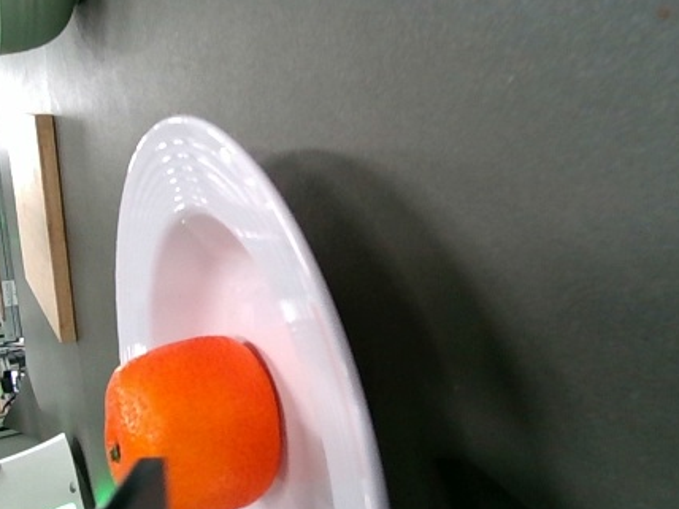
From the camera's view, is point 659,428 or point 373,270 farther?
point 373,270

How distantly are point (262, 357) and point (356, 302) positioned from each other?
5.8cm

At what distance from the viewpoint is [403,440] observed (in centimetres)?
16.8

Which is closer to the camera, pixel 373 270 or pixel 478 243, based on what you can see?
pixel 478 243

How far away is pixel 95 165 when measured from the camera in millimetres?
445

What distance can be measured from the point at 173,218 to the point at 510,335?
13.7 cm

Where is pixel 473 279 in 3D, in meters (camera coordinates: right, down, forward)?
(0.030, 0.006, 0.141)

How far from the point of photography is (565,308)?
0.397ft

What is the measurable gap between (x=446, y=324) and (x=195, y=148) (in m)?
0.089

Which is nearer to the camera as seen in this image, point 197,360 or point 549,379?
point 549,379

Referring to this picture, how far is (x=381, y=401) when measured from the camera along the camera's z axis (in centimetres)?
17.5

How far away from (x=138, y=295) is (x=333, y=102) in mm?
140

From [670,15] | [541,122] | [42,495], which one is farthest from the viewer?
[42,495]

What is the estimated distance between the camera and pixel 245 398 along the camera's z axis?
20.8 centimetres

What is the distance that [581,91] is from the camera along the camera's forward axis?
113mm

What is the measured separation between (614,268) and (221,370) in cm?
14.1

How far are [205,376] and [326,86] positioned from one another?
0.104 meters

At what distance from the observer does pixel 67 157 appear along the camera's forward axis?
53.6cm

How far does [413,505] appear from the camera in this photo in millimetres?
167

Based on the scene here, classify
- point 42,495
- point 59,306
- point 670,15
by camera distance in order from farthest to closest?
point 42,495, point 59,306, point 670,15

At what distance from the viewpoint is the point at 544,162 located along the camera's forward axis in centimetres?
12.1

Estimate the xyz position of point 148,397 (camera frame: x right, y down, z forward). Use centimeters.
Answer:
(-6.3, 4.7, 20.0)

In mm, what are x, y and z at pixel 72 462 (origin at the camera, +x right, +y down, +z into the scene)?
(-319, 248, 713)
